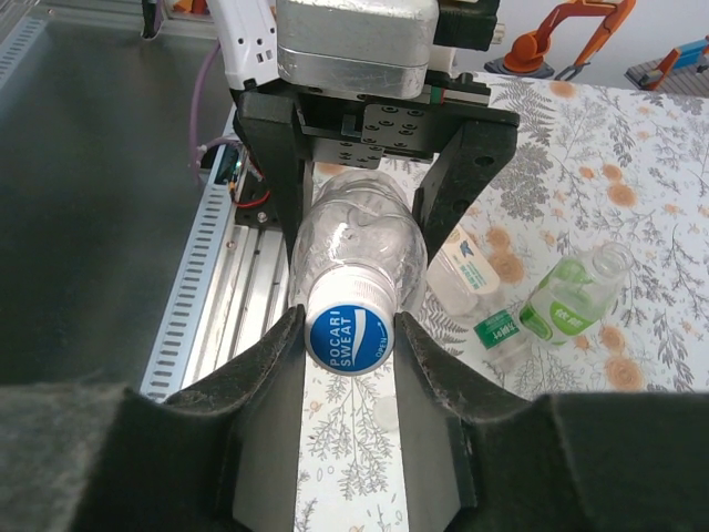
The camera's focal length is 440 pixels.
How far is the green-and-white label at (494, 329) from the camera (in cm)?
44.0
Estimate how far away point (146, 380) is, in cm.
44.6
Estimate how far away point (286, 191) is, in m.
0.203
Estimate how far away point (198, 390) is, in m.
0.080
